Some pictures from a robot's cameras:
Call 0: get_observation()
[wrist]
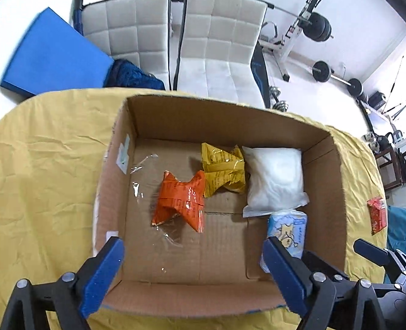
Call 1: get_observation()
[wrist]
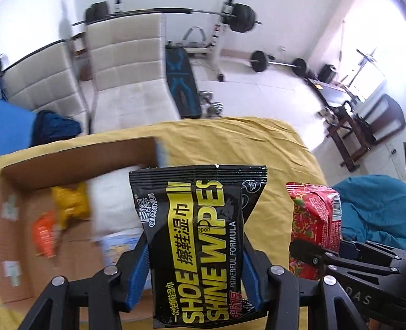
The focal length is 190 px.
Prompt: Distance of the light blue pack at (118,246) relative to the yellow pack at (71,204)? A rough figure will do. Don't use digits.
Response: eleven centimetres

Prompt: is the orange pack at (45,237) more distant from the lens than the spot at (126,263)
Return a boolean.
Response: true

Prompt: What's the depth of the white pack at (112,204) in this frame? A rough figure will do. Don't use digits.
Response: twenty-six centimetres

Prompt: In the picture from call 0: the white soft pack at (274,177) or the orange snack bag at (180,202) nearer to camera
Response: the orange snack bag

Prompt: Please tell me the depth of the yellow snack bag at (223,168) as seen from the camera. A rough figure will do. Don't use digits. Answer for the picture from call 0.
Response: twenty-seven centimetres

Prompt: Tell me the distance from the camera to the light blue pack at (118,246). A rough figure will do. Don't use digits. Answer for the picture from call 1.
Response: twenty-three centimetres

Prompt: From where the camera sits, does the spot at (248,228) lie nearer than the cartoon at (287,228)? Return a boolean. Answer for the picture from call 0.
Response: false

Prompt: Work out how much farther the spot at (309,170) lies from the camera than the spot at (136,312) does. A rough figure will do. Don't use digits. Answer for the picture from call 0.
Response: eighteen centimetres

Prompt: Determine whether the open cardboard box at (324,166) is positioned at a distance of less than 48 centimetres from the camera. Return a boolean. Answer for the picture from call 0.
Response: true

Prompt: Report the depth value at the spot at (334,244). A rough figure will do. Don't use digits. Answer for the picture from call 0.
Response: twenty-two centimetres

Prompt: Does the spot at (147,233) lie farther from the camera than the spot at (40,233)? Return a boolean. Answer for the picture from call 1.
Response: false

